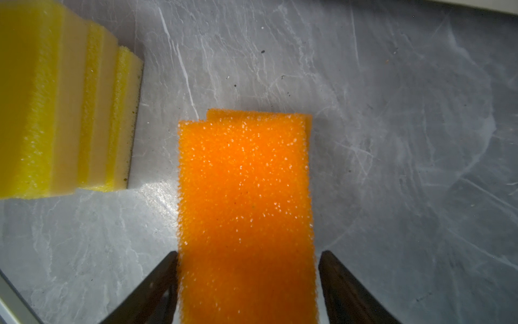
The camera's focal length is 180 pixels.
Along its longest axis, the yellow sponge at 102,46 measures 11 centimetres.
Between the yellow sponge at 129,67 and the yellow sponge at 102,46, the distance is 2 centimetres.
